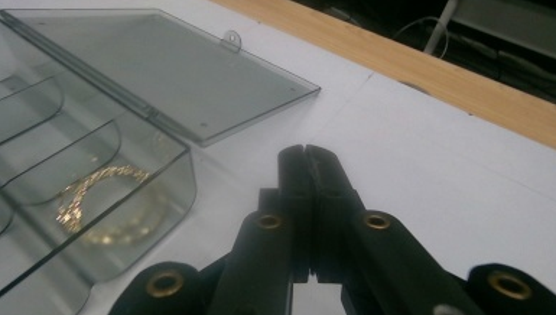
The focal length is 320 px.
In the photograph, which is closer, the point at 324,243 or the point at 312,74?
the point at 324,243

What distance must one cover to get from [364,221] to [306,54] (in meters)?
0.226

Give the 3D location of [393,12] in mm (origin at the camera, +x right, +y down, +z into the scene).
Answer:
(533, -670, 1451)

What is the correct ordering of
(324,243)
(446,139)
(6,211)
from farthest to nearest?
1. (446,139)
2. (6,211)
3. (324,243)

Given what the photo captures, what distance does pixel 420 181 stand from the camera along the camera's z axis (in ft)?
0.621

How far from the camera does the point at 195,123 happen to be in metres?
0.208

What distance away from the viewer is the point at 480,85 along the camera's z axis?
0.293 meters

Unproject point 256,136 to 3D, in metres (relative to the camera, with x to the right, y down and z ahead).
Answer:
(-0.014, -0.014, 0.205)

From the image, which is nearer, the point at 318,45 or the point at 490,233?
the point at 490,233

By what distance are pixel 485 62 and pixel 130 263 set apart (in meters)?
1.887

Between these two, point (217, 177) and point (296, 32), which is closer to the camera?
point (217, 177)

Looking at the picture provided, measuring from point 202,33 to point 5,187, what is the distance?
188 millimetres

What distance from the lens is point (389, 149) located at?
205mm

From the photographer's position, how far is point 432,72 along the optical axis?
0.301 metres

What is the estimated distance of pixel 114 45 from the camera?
26.1 cm

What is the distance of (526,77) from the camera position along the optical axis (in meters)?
1.507

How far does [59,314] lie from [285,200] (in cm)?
11.7

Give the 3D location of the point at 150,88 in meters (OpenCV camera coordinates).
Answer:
(-0.092, -0.050, 0.228)

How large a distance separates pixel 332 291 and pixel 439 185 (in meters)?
0.096

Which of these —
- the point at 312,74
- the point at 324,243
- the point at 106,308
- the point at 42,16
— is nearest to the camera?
the point at 324,243

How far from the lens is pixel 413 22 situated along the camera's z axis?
1446mm

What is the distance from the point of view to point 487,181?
19.3 cm

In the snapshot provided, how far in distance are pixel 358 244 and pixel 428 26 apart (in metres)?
1.642
